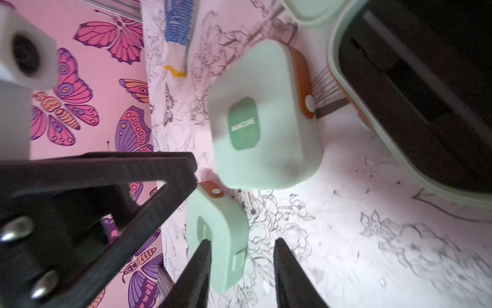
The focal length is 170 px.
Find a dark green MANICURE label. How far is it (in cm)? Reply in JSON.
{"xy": [243, 111], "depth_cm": 15.0}
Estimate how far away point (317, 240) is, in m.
0.138
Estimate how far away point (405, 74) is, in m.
0.083
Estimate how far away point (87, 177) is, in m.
0.069
